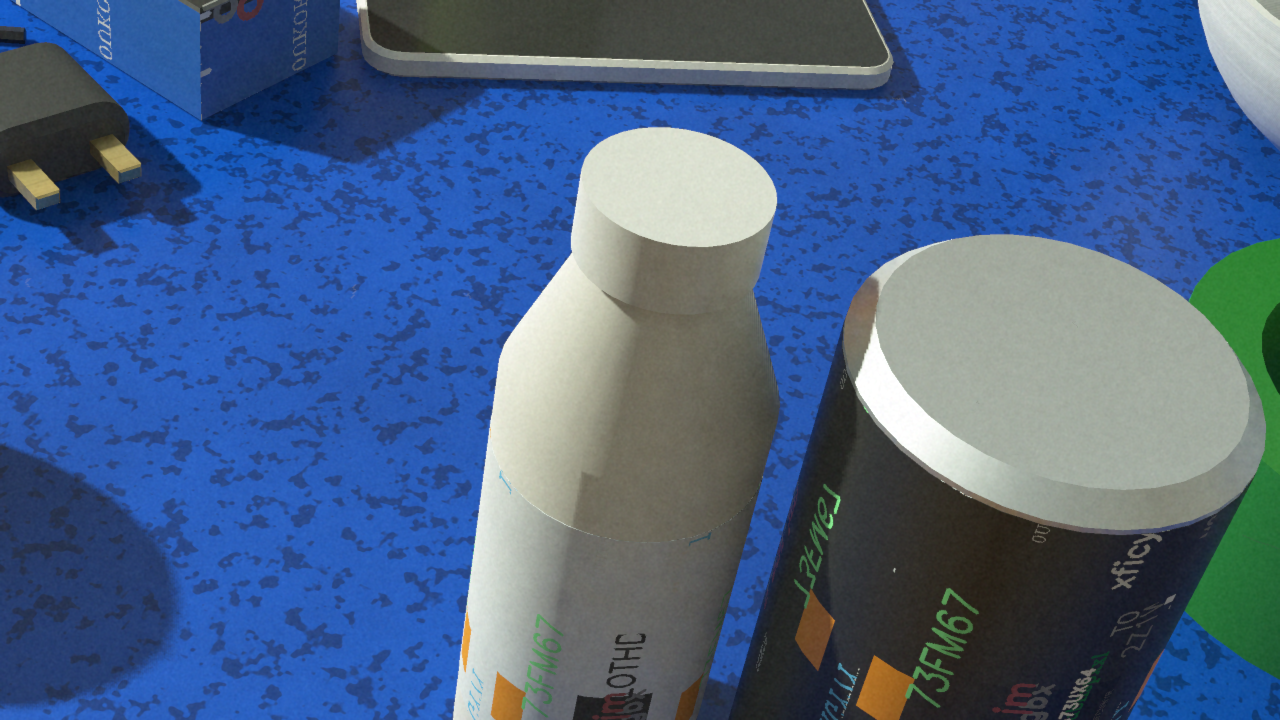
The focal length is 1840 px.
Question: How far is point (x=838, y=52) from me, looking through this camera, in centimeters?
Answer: approximately 55.7 cm

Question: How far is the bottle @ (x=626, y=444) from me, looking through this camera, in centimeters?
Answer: approximately 28.5 cm

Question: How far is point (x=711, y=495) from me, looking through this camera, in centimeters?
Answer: approximately 29.3 cm

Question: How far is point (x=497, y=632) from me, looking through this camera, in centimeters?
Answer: approximately 32.3 cm

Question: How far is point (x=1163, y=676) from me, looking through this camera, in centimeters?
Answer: approximately 39.8 cm

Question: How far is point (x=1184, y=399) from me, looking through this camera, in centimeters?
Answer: approximately 27.6 cm

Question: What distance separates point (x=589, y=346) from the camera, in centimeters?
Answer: approximately 28.2 cm

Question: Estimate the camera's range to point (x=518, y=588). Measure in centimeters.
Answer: approximately 31.2 cm

